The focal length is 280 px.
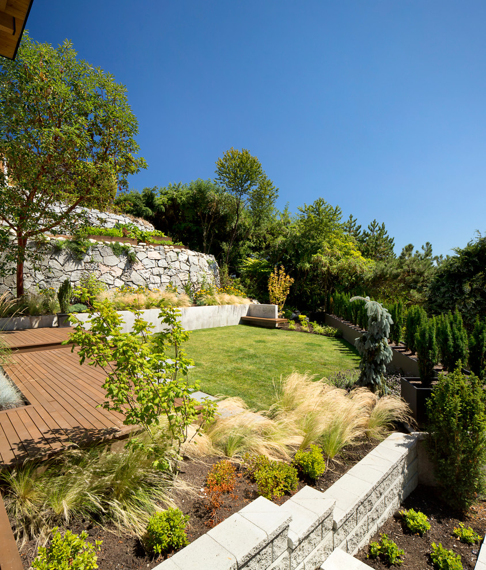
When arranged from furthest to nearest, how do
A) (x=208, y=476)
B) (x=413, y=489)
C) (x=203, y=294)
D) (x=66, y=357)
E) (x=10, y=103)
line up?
(x=203, y=294) → (x=10, y=103) → (x=66, y=357) → (x=413, y=489) → (x=208, y=476)

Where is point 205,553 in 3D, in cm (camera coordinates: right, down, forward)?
(-17, 123, 128)

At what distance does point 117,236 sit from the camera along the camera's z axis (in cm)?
1027

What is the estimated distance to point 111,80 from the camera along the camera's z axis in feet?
21.9

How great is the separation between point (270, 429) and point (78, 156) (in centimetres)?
717

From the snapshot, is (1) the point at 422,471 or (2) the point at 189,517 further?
(1) the point at 422,471

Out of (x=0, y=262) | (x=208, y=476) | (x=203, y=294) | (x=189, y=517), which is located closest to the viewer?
(x=189, y=517)

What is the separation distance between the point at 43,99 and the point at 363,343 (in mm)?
8112

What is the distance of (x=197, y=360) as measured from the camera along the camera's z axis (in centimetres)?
539

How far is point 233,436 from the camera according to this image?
8.00 feet

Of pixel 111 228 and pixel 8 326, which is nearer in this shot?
pixel 8 326

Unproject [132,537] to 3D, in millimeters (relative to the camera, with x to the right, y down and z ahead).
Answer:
(-610, 1389, 1542)

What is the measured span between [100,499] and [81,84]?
824cm

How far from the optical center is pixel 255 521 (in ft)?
4.82

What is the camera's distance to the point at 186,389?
6.46 feet

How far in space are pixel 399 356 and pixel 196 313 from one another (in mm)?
5689

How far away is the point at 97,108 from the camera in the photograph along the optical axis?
6816 millimetres

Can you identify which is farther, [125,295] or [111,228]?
[111,228]

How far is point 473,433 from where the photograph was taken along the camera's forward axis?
240 centimetres

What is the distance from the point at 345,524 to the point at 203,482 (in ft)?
3.30

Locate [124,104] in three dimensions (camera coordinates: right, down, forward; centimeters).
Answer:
(-295, -447, 695)

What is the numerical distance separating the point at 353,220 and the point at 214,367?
19.5 metres

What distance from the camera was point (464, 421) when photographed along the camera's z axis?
2.43 m
